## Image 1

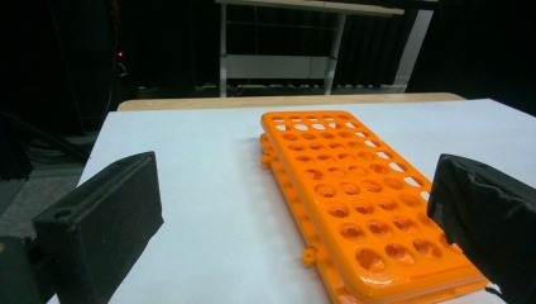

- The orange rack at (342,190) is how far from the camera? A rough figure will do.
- 23 cm.
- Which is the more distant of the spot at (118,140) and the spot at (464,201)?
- The spot at (118,140).
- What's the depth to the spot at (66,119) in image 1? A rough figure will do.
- 122 cm.
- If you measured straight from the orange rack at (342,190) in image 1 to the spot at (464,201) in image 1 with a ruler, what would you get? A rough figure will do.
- 16 cm.
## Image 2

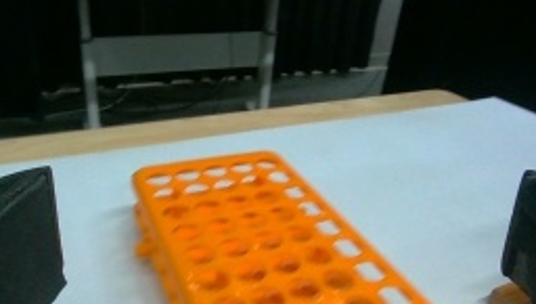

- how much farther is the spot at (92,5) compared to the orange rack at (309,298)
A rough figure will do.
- 156 cm.
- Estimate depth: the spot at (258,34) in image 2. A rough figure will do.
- 193 cm.
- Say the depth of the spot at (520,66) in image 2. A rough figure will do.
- 124 cm.
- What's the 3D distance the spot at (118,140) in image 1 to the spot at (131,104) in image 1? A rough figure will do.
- 16 cm.
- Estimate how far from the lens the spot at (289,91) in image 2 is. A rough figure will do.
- 245 cm.
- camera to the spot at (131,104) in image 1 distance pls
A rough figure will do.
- 48 cm.
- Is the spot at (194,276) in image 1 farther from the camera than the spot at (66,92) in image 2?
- No.
